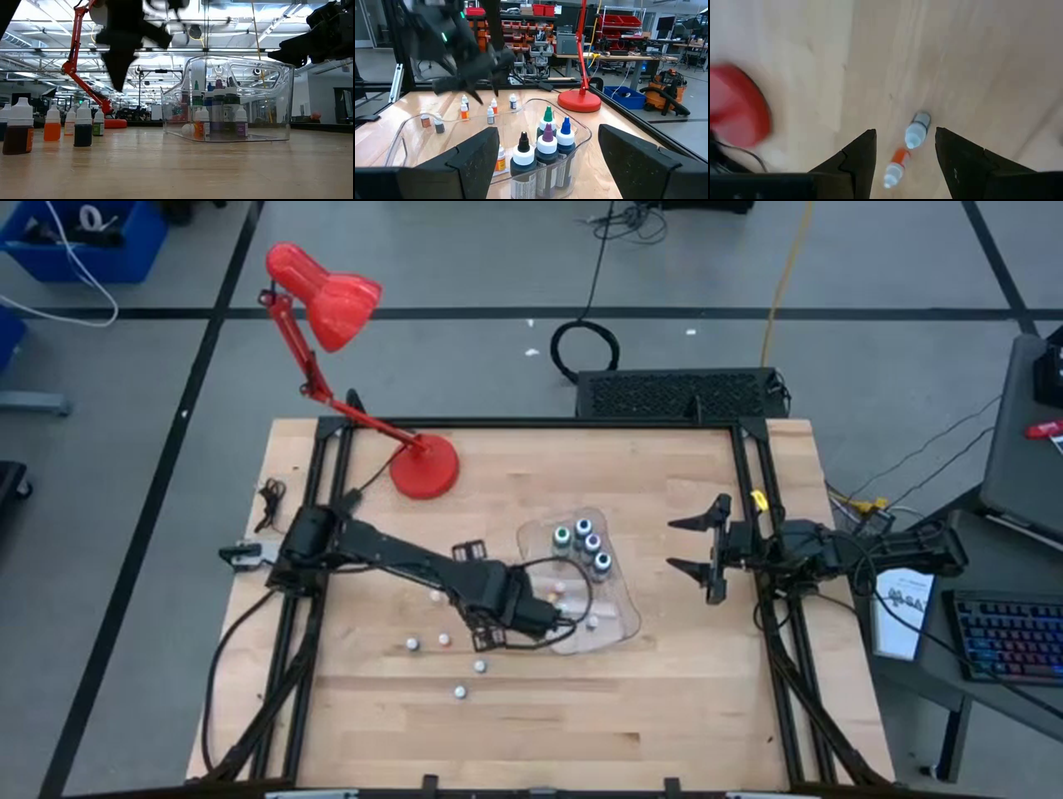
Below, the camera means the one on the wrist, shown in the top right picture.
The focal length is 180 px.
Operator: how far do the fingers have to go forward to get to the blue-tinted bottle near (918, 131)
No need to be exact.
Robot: around 4 centimetres
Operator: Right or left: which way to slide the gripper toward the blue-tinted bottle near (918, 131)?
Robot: right
